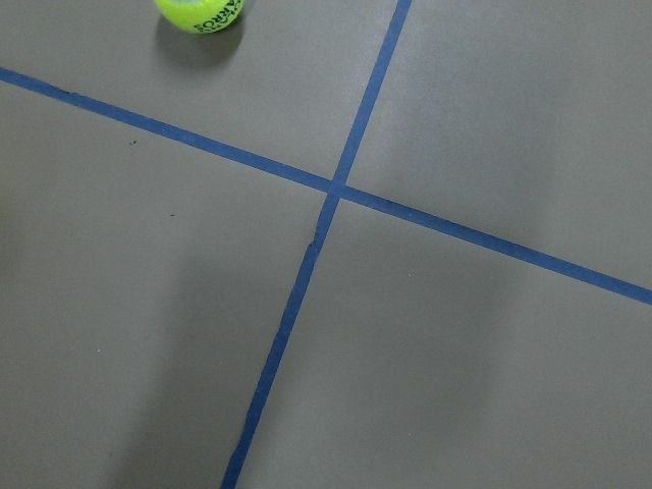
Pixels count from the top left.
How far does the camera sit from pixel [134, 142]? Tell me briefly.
Seen from the camera, pixel [134, 142] lies at a depth of 0.364 metres.

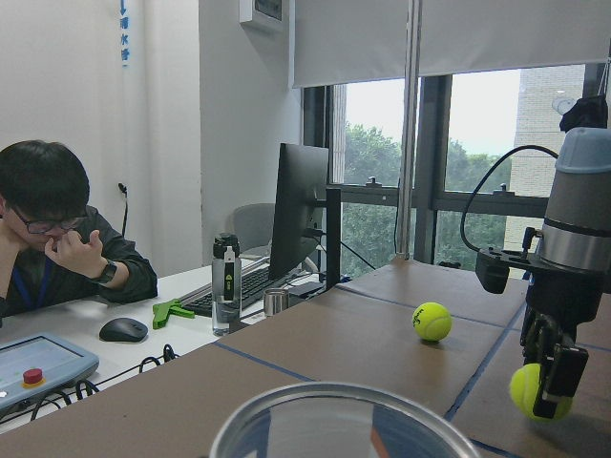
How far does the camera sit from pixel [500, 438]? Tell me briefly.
Seen from the camera, pixel [500, 438] lies at a depth of 0.518 metres.

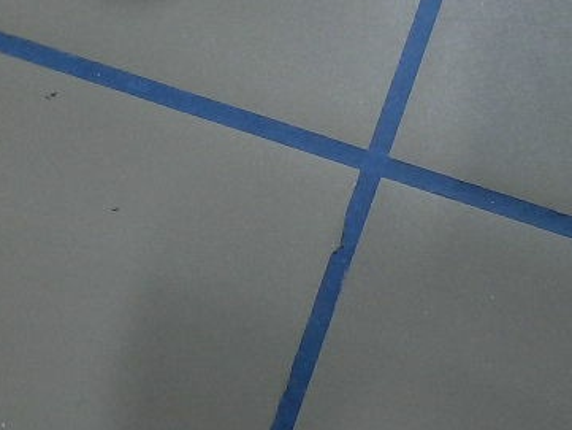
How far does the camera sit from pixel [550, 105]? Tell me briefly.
Seen from the camera, pixel [550, 105] lies at a depth of 0.340 metres.

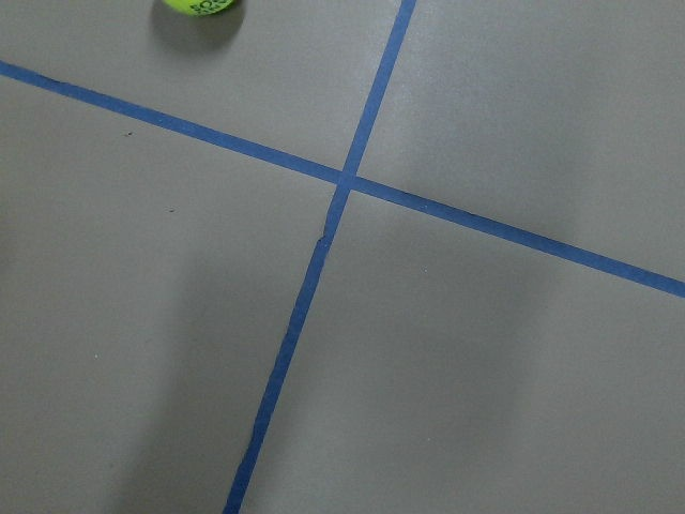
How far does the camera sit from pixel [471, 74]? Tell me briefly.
Seen from the camera, pixel [471, 74] lies at a depth of 0.353 metres.

